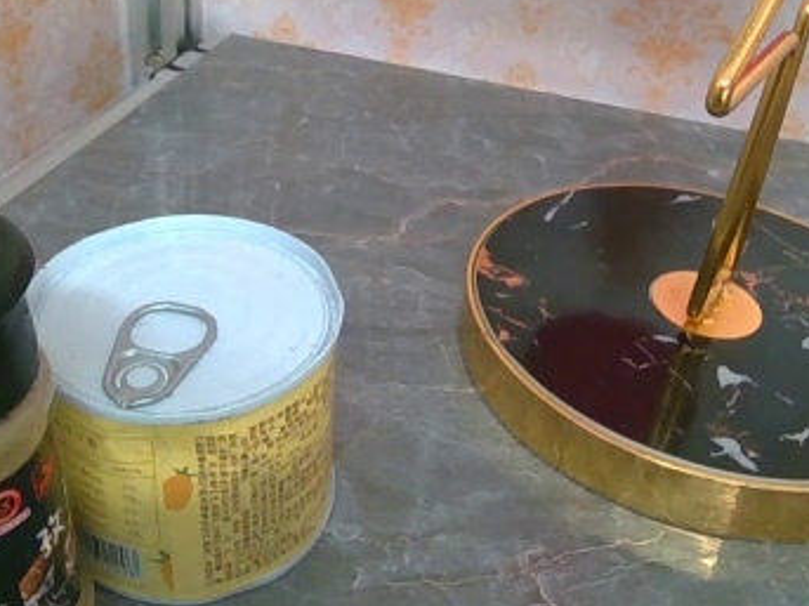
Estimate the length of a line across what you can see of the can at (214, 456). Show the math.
Actual size ≈ 9.3 cm
Opposite edges: (170, 218), (240, 591)
Apparent size = √((240 − 170)² + (591 − 218)²) = 380 px
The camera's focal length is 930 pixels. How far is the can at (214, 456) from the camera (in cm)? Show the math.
Depth = focal length × actual size / apparent size = 930 × 9.3 / 380 = 22.8 cm
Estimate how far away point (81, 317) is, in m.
0.209
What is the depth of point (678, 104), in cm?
49.1
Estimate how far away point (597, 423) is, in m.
0.250
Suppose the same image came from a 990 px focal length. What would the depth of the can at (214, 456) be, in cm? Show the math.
Depth = focal length × actual size / apparent size = 990 × 9.3 / 380 = 24.2 cm
